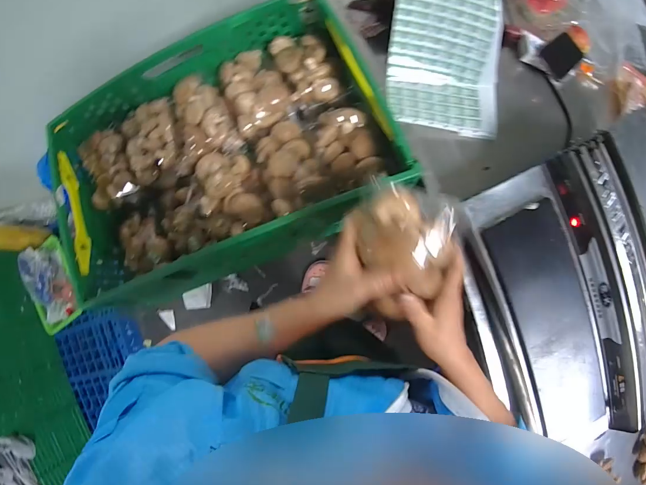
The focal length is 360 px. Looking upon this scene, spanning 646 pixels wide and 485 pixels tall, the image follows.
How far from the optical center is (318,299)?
1.249ft

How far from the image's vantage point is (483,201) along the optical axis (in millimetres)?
487

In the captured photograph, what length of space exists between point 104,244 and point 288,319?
531 millimetres

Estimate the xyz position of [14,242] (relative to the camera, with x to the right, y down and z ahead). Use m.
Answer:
(-1.276, -0.018, 1.097)

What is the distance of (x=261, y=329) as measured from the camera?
0.373m

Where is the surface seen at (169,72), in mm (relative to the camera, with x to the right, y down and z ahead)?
(-303, -350, 626)

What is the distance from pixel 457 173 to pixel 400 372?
1.309 ft

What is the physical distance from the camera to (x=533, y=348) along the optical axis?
46.1 cm

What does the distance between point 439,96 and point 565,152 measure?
24.0 cm

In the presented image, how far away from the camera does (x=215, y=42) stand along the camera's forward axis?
597 millimetres

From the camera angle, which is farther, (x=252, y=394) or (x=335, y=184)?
(x=335, y=184)

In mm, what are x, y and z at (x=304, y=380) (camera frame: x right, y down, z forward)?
(-13, 111, 277)

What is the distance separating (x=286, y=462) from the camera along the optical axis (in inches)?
6.90

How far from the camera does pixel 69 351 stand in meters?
1.356

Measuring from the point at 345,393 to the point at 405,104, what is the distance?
46.9cm

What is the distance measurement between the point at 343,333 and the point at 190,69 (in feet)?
1.955

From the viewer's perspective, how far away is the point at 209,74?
679 mm

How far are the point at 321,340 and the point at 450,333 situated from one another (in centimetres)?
24.0

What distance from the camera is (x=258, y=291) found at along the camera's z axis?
1445mm
